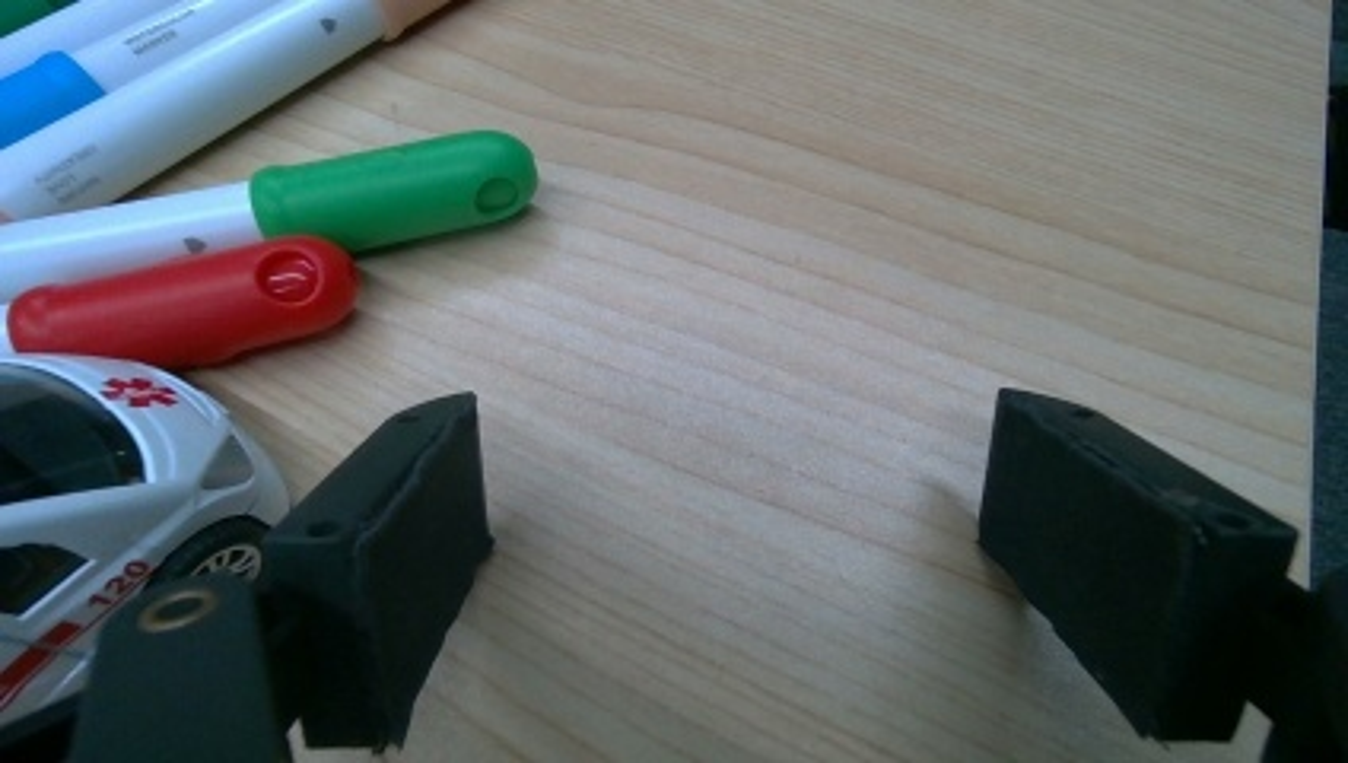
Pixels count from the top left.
(1) Keeping the red-capped marker at (179, 313) where it is, which way must the green-capped marker at (446, 182) be moved to reach it, right or left?
Solution: left
(2) Which side of the green-capped marker at (446, 182) is the car on in the image, left or right?
Solution: left
(3) Check this for me: is the green-capped marker at (446, 182) narrower than 2.8 cm?
Solution: yep
(4) If the red-capped marker at (179, 313) were slid to the car, which way would it move in the image, down or up?
Solution: down
